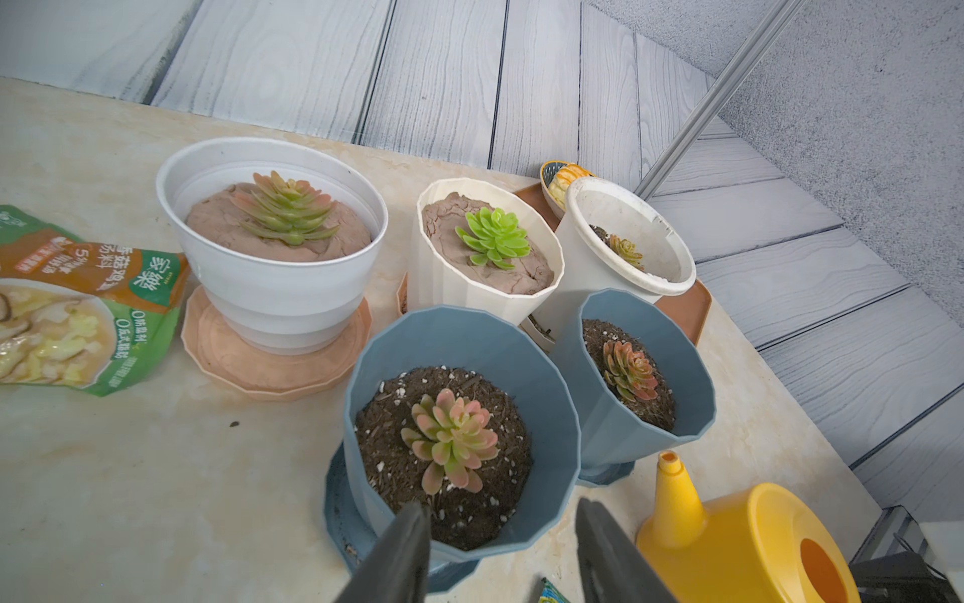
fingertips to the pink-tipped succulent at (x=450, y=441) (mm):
118
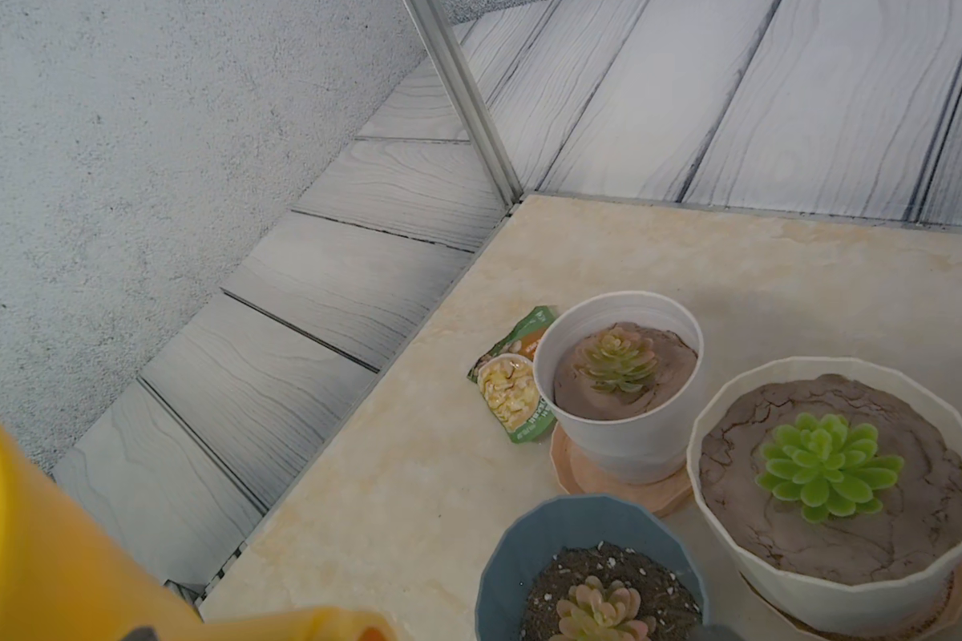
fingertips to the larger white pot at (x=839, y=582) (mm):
293
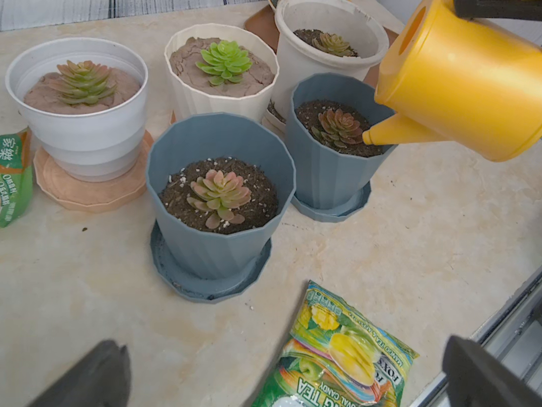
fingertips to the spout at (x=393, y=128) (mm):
270
